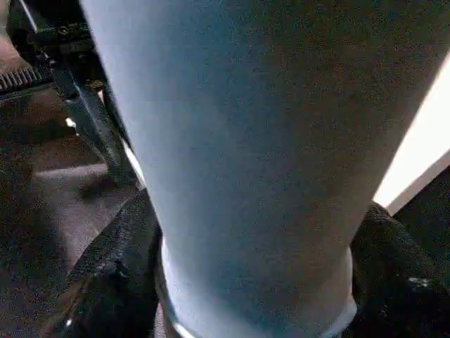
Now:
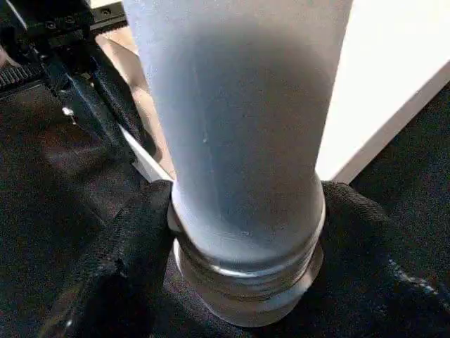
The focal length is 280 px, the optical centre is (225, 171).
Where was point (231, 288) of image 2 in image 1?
out of view
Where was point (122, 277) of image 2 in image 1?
on the gripper
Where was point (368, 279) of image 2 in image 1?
on the gripper
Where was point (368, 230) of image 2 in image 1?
on the gripper
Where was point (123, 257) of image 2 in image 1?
on the gripper
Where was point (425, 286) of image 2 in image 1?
on the gripper
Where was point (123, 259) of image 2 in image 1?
on the gripper
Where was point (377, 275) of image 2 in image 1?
on the gripper
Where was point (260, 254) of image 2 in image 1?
out of view
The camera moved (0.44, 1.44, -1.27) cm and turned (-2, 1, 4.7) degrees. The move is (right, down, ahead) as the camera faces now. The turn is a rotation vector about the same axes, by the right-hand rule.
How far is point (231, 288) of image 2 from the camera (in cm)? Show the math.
Match in image 1: out of view, so can't triangulate
Estimated depth ≈ 8.2 cm
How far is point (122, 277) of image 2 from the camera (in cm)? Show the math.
Match in image 1: it moves with the camera, so can't triangulate
Estimated depth ≈ 6.0 cm
